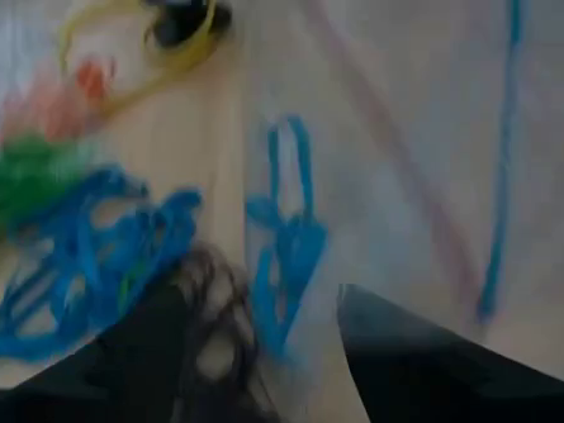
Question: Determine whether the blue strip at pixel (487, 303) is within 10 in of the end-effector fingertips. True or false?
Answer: True

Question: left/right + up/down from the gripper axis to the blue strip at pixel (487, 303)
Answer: Right: 4.2 in / down: 1.5 in

